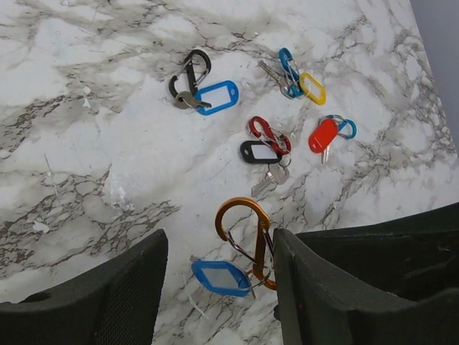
1. Placing cropped thumbnails of the blue tag at pixel 224,92 and the red tag at pixel 326,132 side by side in their original left-to-right order, which would be at the left end, the blue tag at pixel 224,92 or the red tag at pixel 326,132?
the blue tag
2. Suppose someone rolled the red tag at pixel 326,132 directly at the blue tag at pixel 224,92. Would it head toward the right or left of the photo?
left
